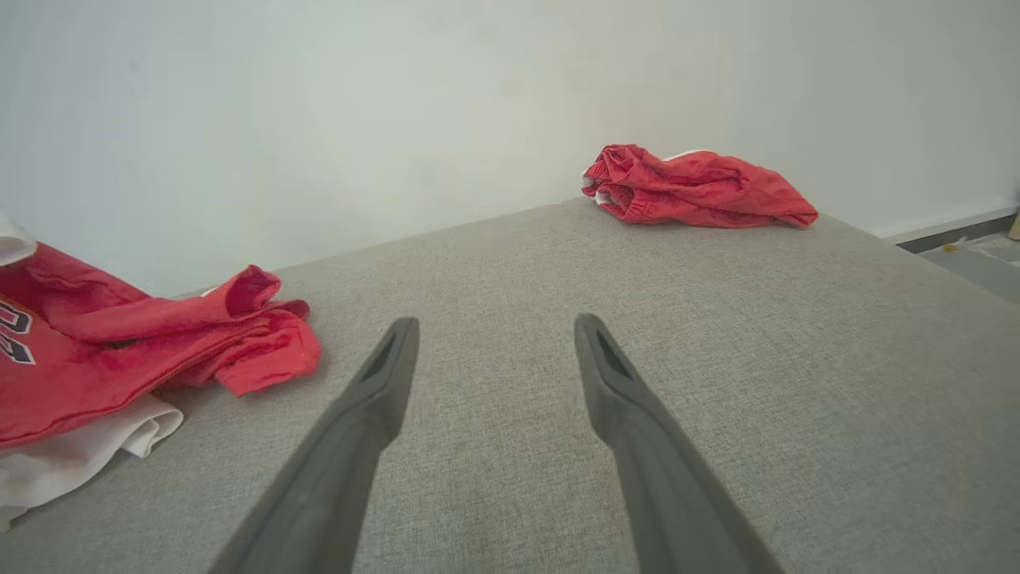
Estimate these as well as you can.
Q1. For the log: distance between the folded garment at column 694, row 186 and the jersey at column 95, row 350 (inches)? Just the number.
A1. 17.3

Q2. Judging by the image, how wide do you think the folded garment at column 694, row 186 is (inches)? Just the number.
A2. 2.4

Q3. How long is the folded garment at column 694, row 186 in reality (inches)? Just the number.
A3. 7.8

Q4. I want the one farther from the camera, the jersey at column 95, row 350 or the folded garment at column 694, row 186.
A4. folded garment

